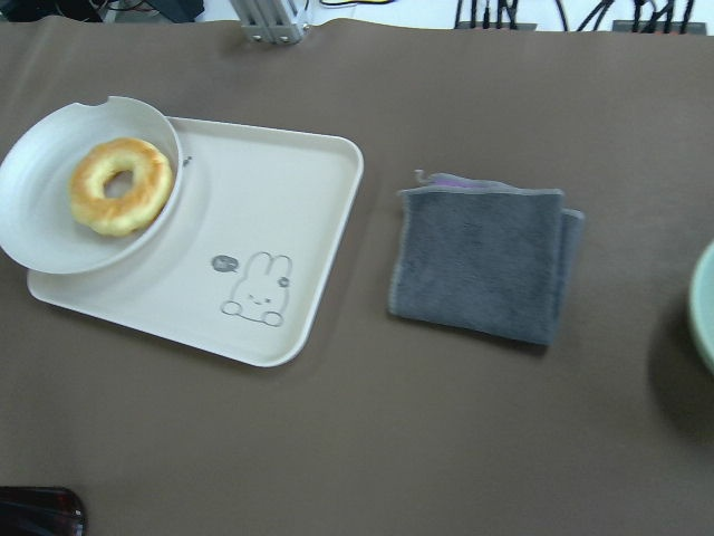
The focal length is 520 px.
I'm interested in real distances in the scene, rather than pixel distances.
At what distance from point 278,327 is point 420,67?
28.5cm

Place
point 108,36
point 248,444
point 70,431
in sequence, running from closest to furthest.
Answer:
point 248,444 → point 70,431 → point 108,36

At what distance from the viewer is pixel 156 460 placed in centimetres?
41.1

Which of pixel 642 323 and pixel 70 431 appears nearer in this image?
pixel 642 323

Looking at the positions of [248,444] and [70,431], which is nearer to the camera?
[248,444]

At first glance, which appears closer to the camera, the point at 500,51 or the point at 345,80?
the point at 500,51

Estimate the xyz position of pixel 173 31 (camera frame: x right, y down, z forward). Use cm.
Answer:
(-22.2, -28.2, 62.0)

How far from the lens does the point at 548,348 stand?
1.216 feet

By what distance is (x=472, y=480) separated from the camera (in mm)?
349

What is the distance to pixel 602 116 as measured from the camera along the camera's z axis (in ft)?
1.418

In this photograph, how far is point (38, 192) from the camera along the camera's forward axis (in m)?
0.538

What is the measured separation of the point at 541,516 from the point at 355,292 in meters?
0.207

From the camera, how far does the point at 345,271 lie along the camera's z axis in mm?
436

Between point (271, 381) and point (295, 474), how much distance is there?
0.240 feet

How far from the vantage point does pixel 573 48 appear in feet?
1.530

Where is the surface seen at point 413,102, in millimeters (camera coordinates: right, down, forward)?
(52, -155, 488)

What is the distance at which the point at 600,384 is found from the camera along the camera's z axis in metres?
0.353

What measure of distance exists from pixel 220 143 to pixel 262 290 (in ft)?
0.579

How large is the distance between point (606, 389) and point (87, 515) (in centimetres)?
40.4

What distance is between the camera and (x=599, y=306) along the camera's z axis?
1.223 ft

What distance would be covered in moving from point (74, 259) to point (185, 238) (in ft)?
0.374

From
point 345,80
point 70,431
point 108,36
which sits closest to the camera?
point 70,431

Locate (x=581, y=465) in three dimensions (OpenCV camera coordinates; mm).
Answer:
(146, 130, 337)
